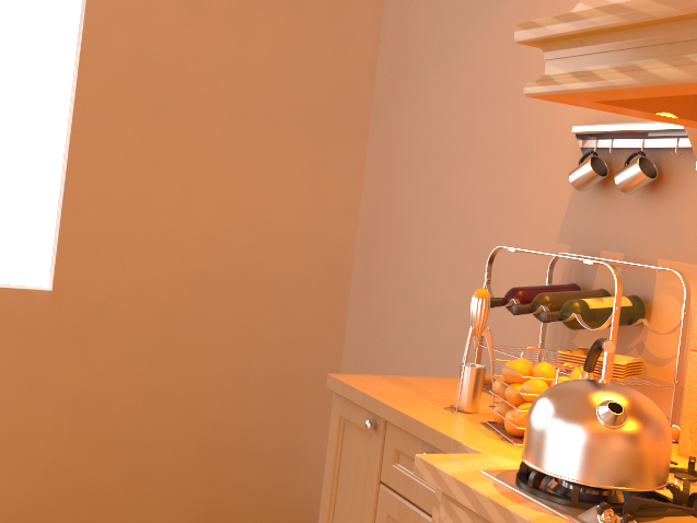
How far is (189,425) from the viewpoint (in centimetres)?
364

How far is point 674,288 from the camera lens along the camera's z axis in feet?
7.52

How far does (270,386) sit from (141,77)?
1263 millimetres

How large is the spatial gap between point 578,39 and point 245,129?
214 cm

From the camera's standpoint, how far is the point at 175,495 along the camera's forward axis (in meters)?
3.64

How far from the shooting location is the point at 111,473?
3.53 metres

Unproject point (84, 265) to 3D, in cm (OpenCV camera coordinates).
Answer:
(-92, 1, 341)

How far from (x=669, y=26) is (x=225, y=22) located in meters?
2.36

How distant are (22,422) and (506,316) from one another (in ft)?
5.60

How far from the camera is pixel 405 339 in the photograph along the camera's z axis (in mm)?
3432

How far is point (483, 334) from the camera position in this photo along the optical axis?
2.23 metres

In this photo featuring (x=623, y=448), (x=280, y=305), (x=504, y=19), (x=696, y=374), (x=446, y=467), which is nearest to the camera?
(x=623, y=448)

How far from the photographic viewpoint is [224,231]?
361cm

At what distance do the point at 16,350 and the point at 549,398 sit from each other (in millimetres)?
2262

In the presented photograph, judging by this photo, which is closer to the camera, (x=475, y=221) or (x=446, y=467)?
(x=446, y=467)

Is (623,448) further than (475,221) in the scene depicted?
No

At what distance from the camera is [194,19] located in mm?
3480

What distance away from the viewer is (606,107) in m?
1.74

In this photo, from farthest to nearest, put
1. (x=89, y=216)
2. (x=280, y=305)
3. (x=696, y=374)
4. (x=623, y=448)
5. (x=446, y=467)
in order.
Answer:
(x=280, y=305) > (x=89, y=216) > (x=696, y=374) > (x=446, y=467) > (x=623, y=448)

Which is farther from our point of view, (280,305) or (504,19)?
(280,305)

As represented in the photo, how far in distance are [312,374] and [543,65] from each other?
5.25 feet

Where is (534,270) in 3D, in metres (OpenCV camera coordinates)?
(0.53, 0.03, 2.79)

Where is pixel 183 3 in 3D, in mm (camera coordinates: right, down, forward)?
(-597, -930, 3457)
